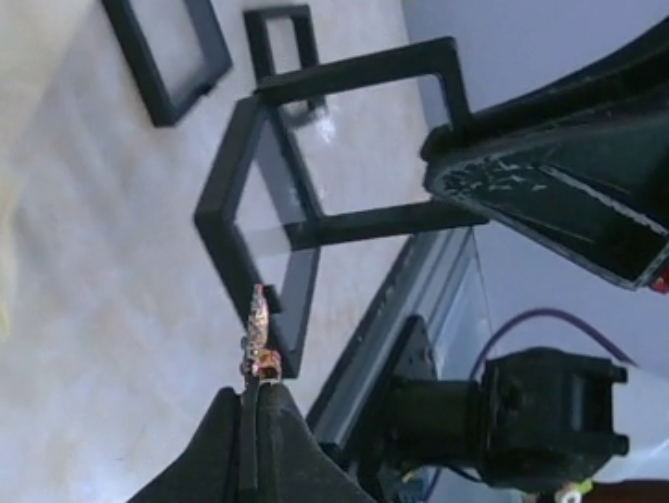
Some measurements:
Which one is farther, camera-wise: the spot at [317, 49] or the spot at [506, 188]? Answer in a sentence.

Out of the spot at [317, 49] and the spot at [506, 188], the one further from the camera is the spot at [317, 49].

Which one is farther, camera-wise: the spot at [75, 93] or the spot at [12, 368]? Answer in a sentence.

Out of the spot at [75, 93] and the spot at [12, 368], the one further from the camera is the spot at [75, 93].

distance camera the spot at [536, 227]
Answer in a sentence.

The camera is separated from the spot at [536, 227] by 0.283 m.

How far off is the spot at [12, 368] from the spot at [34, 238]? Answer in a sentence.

The distance of the spot at [34, 238] from the spot at [12, 368] is about 0.048 m.

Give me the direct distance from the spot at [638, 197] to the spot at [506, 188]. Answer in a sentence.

A straight line from the spot at [638, 197] to the spot at [506, 188] would be 0.043 m long.

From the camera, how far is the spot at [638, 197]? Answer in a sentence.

Along the camera's viewing axis, the spot at [638, 197] is 0.276 m out.

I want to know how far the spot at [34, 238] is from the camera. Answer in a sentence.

The spot at [34, 238] lies at roughly 0.282 m from the camera.

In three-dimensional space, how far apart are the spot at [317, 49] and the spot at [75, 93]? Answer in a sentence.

A string stretched from the spot at [317, 49] to the spot at [75, 93] would measure 0.248 m.

